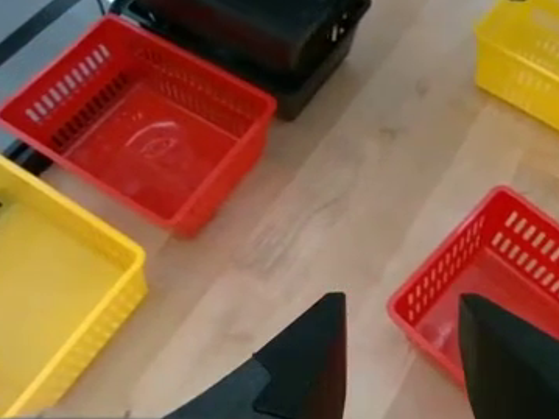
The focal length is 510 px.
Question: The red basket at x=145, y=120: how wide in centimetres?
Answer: 14.8

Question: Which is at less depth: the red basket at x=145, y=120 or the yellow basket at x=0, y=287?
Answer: yellow basket

